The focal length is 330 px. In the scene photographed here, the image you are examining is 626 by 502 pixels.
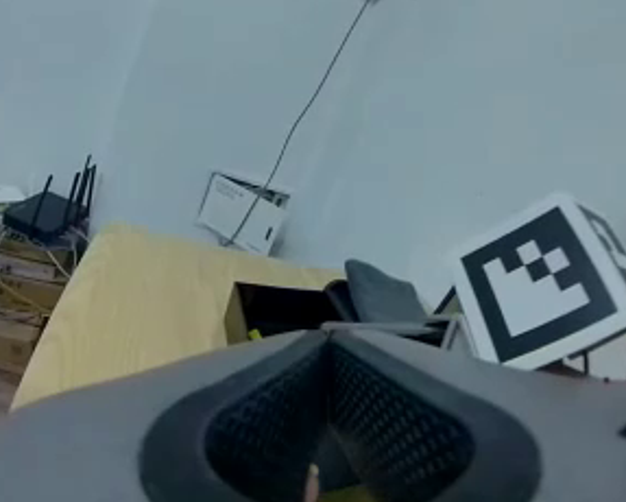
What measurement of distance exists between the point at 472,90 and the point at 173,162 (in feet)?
2.92

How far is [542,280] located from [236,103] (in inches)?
39.34

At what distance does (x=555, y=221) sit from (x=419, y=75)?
82.8 cm

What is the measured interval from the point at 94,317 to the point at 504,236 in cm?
37.0

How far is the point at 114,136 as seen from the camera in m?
0.89

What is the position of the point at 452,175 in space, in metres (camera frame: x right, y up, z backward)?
(0.301, 0.152, -0.660)

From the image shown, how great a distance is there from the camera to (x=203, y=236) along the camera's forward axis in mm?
1146

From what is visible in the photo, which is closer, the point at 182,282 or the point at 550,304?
the point at 550,304

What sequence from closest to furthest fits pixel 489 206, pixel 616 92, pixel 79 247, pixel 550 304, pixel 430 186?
pixel 550 304 → pixel 616 92 → pixel 489 206 → pixel 430 186 → pixel 79 247

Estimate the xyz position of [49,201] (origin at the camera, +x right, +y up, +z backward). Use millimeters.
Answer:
(-855, 113, -905)

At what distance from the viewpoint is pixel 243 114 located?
95.7 centimetres

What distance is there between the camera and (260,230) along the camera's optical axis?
3.459ft

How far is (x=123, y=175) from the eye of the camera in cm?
96.1

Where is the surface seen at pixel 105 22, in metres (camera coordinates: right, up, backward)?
(-0.671, 0.674, -0.767)

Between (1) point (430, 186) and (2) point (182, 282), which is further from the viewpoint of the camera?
(1) point (430, 186)

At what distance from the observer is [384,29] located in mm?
884

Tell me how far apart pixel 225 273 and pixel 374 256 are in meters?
0.46

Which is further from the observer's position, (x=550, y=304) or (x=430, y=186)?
(x=430, y=186)

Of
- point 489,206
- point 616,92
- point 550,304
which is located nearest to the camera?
point 550,304

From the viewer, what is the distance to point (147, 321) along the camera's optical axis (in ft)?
1.15

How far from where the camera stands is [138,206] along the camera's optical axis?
3.373ft

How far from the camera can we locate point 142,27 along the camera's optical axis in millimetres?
745

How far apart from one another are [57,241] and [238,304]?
84.5 cm
